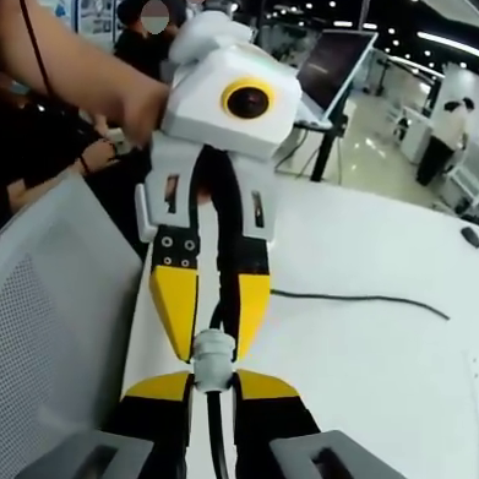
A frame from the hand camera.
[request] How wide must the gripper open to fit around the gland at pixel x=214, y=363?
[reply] Roughly 19mm.
